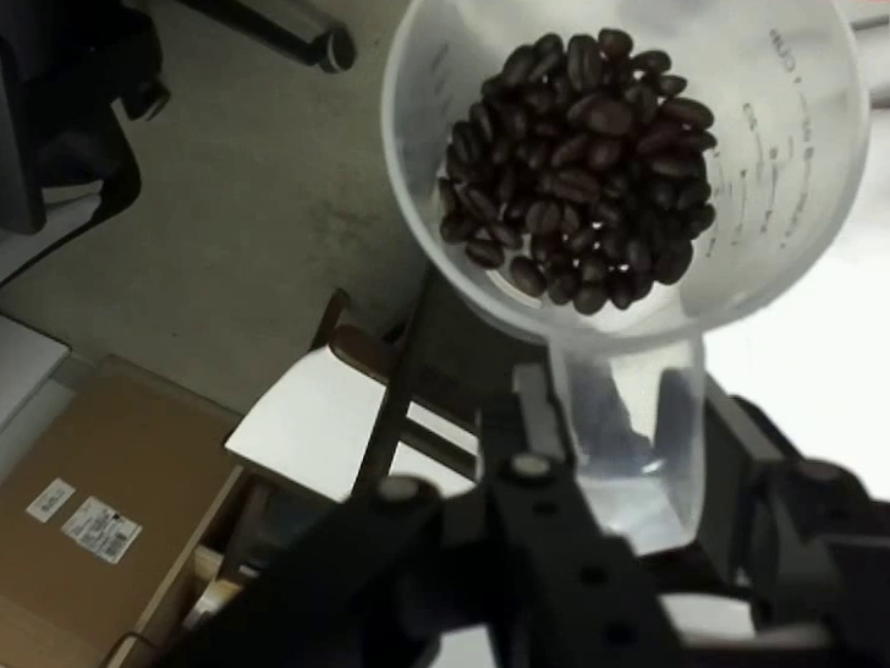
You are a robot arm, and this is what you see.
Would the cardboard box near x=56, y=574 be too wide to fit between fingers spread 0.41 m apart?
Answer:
Yes
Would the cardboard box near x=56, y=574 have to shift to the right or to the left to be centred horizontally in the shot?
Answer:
right
